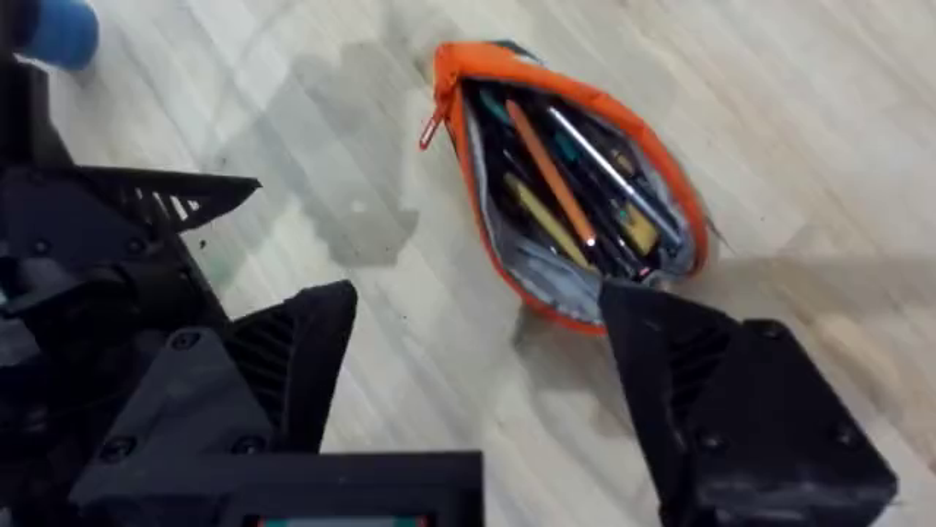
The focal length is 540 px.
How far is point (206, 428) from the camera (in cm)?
11.6
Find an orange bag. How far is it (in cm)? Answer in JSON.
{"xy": [557, 286], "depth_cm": 33.3}
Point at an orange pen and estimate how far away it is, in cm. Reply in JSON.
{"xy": [582, 227], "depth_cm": 34.4}
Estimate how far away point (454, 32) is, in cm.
42.7
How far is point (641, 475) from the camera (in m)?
0.374
